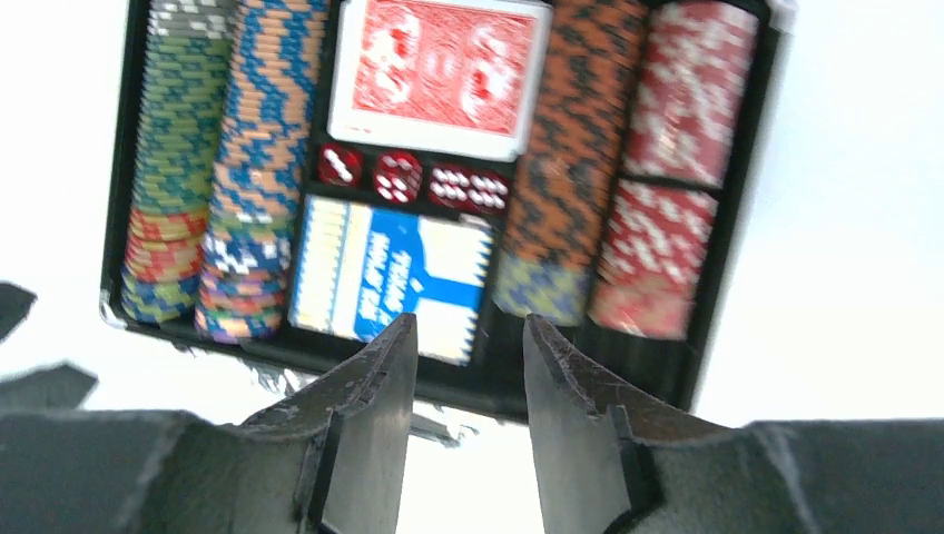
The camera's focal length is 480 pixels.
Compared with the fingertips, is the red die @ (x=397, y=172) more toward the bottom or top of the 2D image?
Top
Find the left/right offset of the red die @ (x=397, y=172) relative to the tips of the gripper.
Left 0.035 m
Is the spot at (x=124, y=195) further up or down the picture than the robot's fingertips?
Up
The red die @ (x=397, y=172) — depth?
~0.228 m
